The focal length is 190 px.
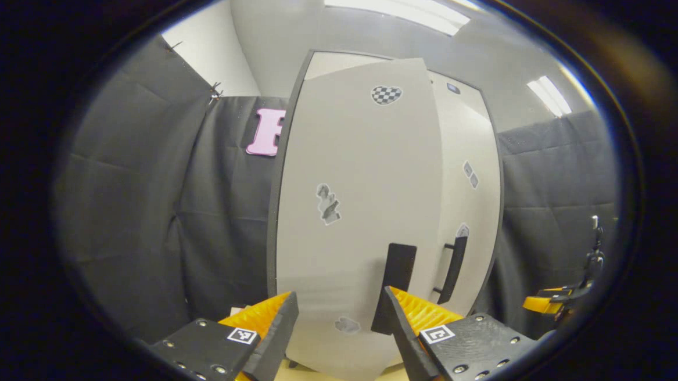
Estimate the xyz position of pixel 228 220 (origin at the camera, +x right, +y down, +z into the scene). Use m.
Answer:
(-0.553, 0.168, 0.802)

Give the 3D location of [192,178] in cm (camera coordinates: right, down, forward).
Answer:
(-77.6, -8.3, 75.6)

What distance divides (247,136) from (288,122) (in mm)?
717

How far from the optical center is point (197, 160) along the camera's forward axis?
0.781 metres

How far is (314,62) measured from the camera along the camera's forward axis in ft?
1.144

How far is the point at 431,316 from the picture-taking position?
3.02 inches

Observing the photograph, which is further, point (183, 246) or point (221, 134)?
point (221, 134)

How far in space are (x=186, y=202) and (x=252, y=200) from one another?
0.380 metres

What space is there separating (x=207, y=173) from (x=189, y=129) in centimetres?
32.9

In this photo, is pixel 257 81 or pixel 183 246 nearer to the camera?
pixel 183 246

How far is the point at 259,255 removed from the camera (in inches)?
32.34

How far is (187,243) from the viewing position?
26.86 inches

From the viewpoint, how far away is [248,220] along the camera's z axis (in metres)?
0.837

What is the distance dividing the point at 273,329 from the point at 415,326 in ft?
0.262

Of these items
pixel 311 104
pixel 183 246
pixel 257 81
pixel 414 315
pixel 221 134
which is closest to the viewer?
pixel 414 315

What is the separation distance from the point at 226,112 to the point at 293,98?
0.851m

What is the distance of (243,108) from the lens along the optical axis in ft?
2.963

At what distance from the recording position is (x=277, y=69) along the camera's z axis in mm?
1639

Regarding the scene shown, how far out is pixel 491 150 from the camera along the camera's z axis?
1.074 feet

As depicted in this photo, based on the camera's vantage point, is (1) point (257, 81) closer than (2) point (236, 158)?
No

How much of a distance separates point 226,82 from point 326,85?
155.5 centimetres

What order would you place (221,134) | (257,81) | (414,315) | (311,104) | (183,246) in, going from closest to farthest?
(414,315)
(311,104)
(183,246)
(221,134)
(257,81)

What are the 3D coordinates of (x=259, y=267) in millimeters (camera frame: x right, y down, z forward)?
(-404, 442, 810)
